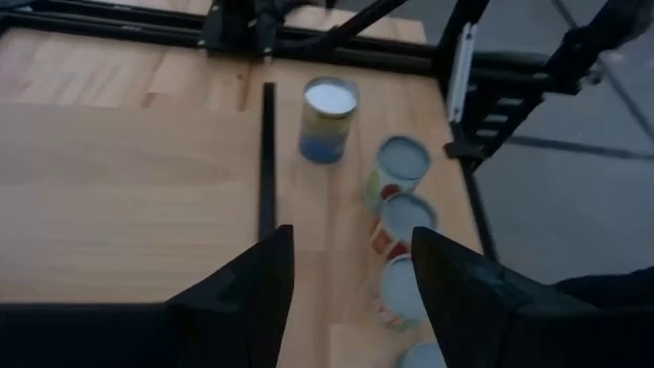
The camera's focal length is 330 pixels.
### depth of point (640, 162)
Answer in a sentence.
The camera sees point (640, 162) at a depth of 188.2 centimetres.

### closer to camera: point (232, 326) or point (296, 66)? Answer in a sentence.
Checking point (232, 326) against point (296, 66), the one with less depth is point (232, 326).

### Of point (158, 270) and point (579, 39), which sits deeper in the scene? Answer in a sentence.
In this photo, of point (158, 270) and point (579, 39), the more distant one is point (579, 39).

